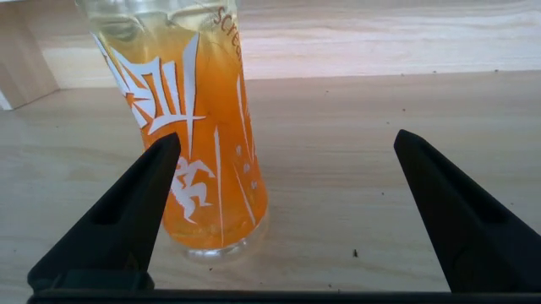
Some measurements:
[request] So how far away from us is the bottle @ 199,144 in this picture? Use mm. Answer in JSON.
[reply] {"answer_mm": 133}
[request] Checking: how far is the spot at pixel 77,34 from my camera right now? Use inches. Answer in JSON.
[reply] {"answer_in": 19}
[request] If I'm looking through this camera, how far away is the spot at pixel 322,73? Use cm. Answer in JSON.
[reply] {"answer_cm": 46}
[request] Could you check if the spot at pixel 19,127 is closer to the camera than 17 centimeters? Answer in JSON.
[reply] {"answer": false}
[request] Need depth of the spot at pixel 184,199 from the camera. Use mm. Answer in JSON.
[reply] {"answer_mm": 152}
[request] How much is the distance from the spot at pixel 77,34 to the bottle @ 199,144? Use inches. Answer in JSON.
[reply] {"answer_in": 20}
